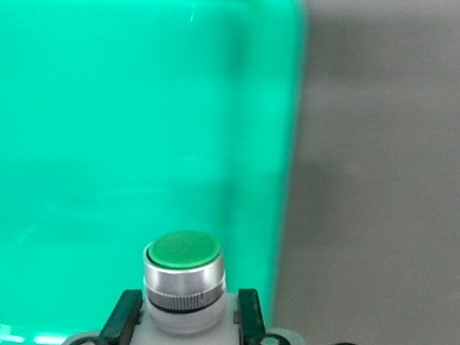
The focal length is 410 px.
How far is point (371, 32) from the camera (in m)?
0.221
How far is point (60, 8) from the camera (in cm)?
22.0
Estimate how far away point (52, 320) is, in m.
0.335
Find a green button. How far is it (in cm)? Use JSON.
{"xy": [181, 250], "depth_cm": 14.0}
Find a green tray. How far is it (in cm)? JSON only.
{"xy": [88, 98], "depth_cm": 24.3}
